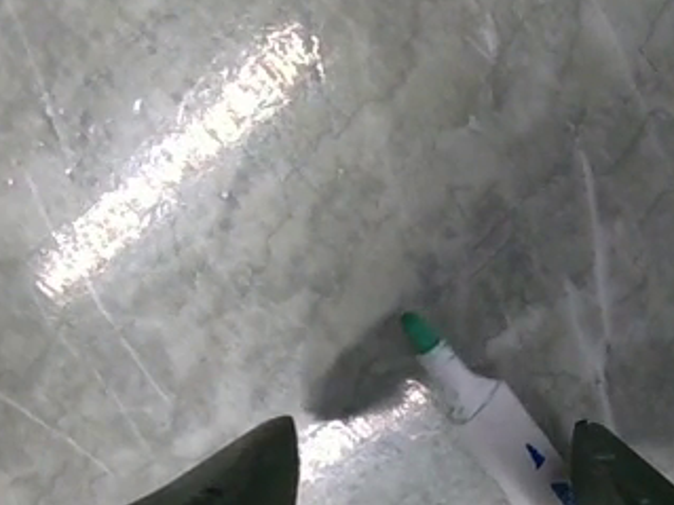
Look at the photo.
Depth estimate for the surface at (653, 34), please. ~12.3 cm.
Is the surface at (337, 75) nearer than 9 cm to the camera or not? No.
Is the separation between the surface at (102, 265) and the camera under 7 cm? No.
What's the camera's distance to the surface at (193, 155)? ~14.8 cm.
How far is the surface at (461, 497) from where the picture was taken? ~15.6 cm.
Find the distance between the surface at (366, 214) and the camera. ~14.3 cm.
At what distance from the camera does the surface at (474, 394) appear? ~14.8 cm.
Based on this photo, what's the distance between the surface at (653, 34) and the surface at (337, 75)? ~5.0 cm.
